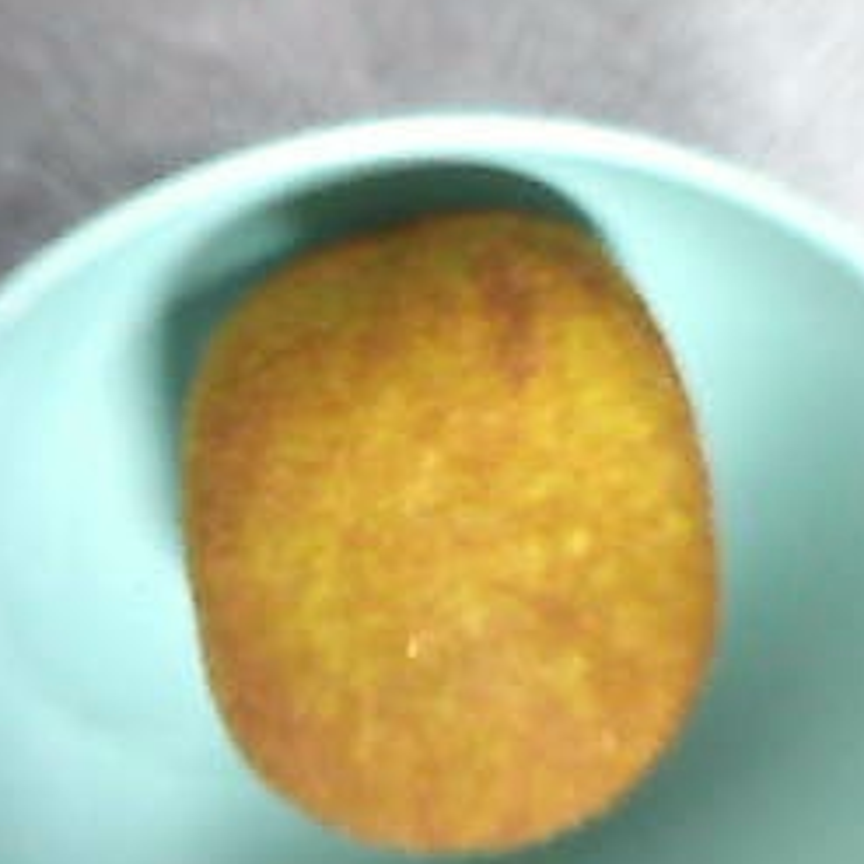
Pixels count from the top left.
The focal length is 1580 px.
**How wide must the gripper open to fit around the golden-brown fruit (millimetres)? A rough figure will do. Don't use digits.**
fifty-six millimetres

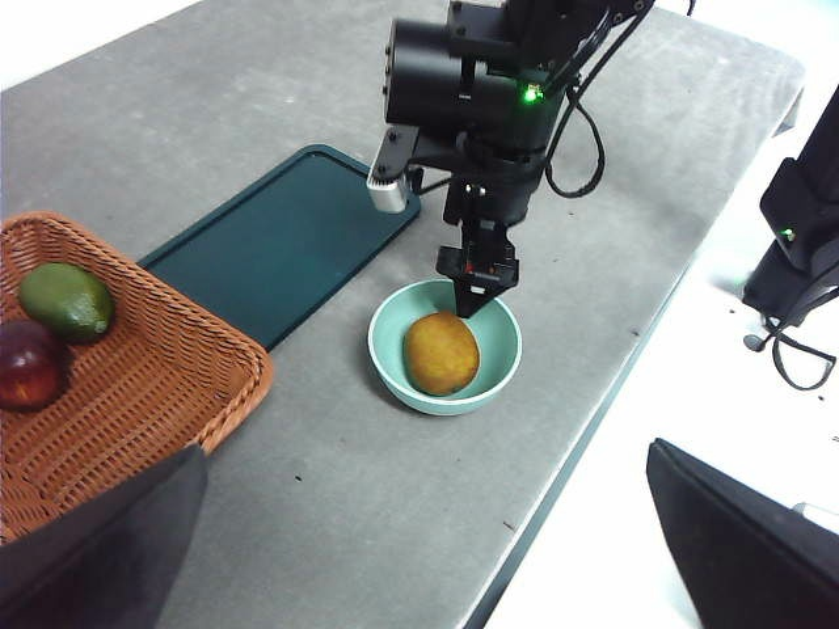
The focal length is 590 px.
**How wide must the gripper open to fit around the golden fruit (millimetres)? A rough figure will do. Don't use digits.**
fifty-nine millimetres

